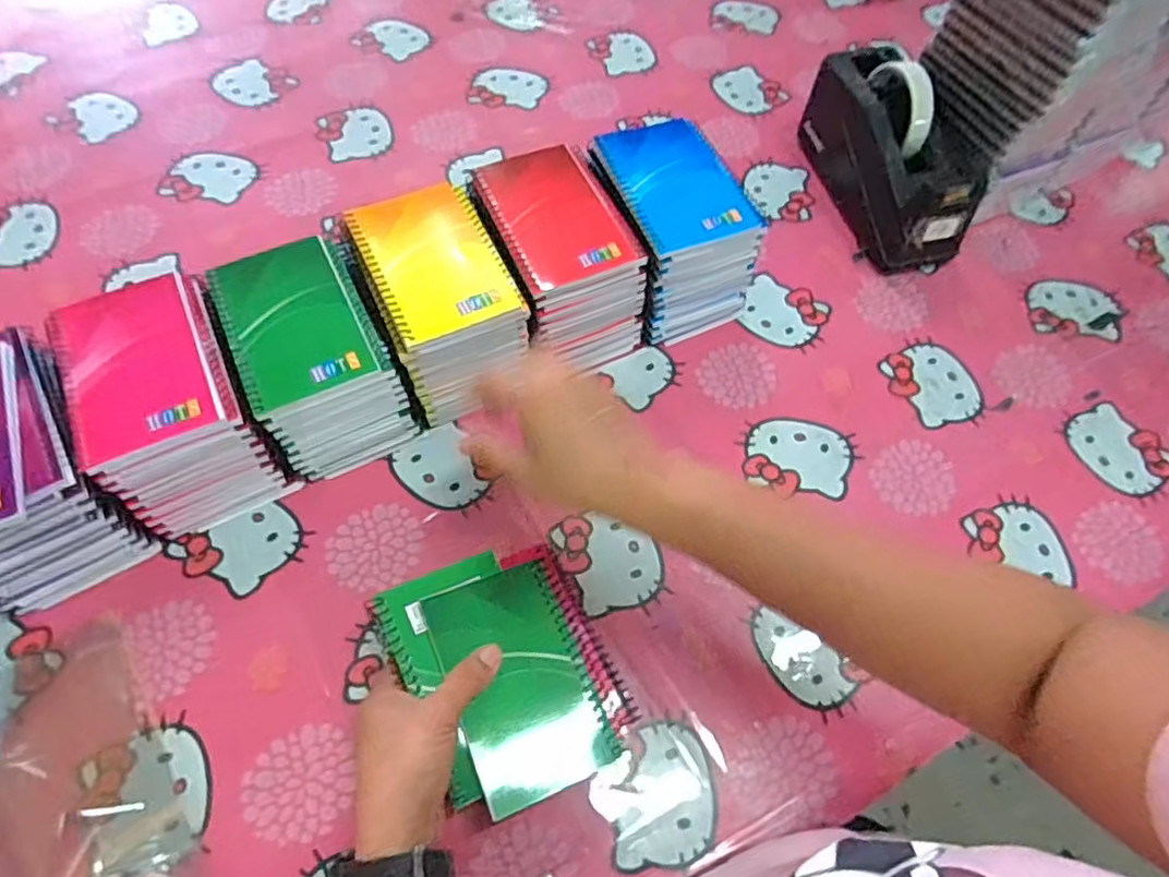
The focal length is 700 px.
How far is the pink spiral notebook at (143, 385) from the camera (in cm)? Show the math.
Edge pixels: (64, 395), (217, 347)
Physical size ~ 10.2 cm
Apparent size = sqrt((217 - 64)**2 + (395 - 347)**2) = 160 px
Distance from the camera = focal length * physical size / apparent size = 700 * 10.2 / 160 = 44.6 cm
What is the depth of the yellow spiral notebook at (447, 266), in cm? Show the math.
Edge pixels: (444, 182), (521, 336)
Physical size ~ 11.9 cm
Apparent size = sqrt((521 - 444)**2 + (336 - 182)**2) = 172 px
Distance from the camera = focal length * physical size / apparent size = 700 * 11.9 / 172 = 48.4 cm
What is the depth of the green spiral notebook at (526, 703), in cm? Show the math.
Edge pixels: (488, 573), (564, 791)
Physical size ~ 13.9 cm
Apparent size = sqrt((564 - 488)**2 + (791 - 573)**2) = 231 px
Distance from the camera = focal length * physical size / apparent size = 700 * 13.9 / 231 = 42.1 cm
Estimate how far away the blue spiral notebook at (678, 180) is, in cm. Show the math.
Edge pixels: (594, 138), (760, 237)
Physical size ~ 14.8 cm
Apparent size = sqrt((760 - 594)**2 + (237 - 138)**2) = 193 px
Distance from the camera = focal length * physical size / apparent size = 700 * 14.8 / 193 = 53.7 cm
